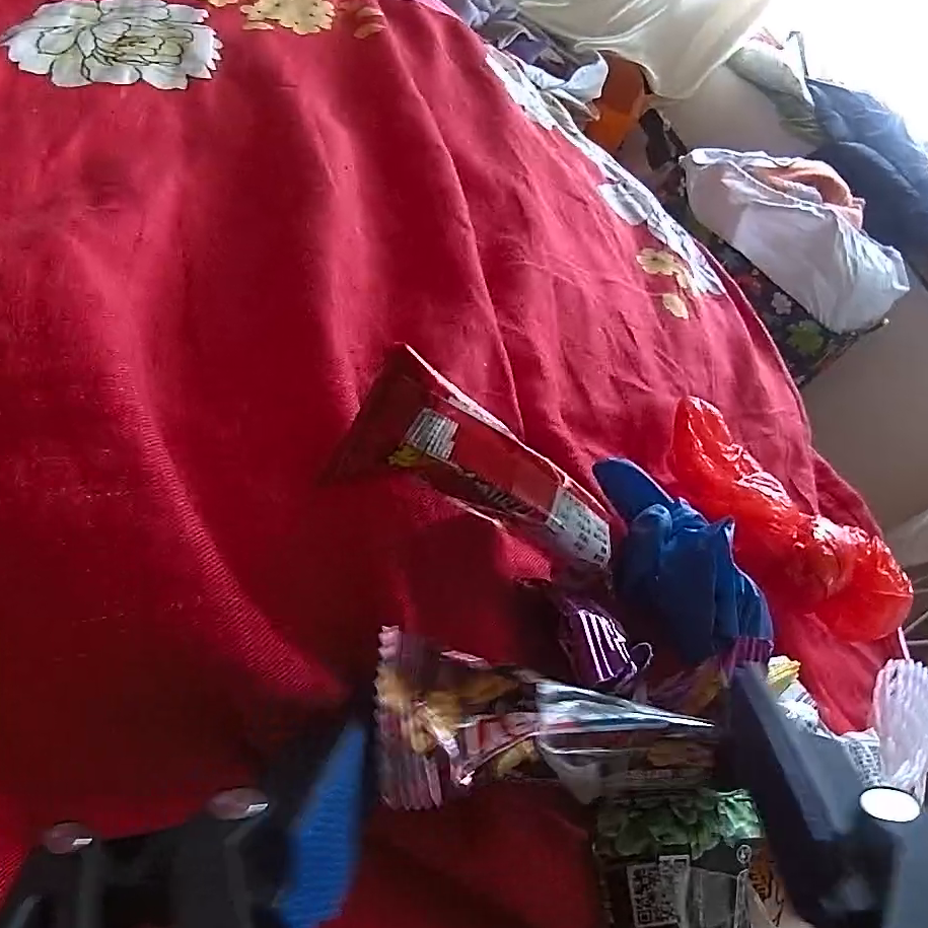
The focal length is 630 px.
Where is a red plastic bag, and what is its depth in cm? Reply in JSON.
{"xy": [836, 571], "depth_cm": 23.8}
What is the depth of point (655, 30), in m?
1.187
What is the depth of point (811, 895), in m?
0.065
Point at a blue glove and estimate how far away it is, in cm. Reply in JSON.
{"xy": [677, 567], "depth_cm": 15.6}
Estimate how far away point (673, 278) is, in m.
0.322
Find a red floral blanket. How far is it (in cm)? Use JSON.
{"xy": [102, 210], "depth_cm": 11.2}
